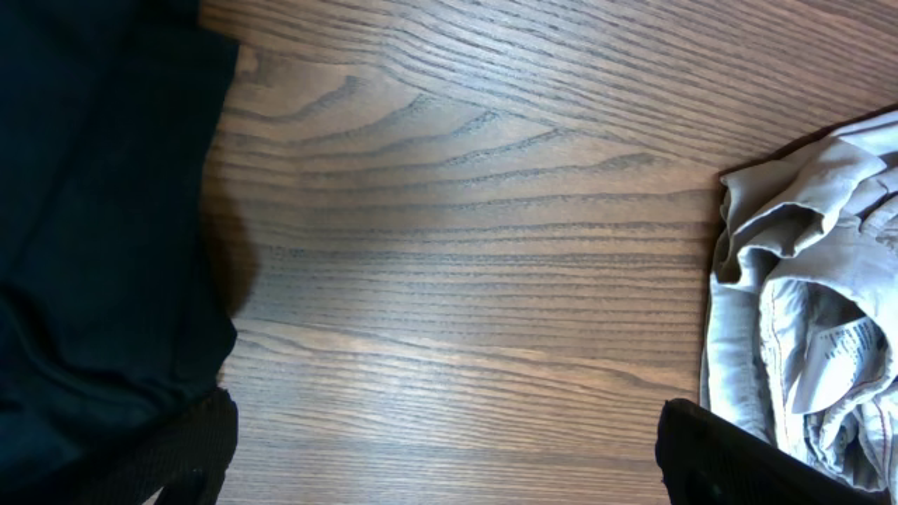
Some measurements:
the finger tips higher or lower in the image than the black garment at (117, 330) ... lower
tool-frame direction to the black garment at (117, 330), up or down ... down
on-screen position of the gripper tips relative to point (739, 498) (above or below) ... above
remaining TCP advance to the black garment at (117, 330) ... 75 mm
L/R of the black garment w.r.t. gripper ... left
